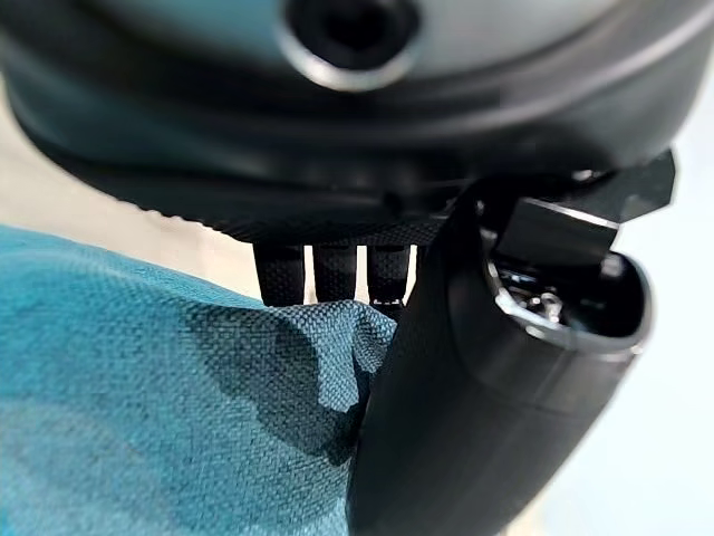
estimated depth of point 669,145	7 cm
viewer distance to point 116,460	10 cm
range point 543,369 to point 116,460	12 cm
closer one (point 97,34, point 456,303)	point 97,34
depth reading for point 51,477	9 cm
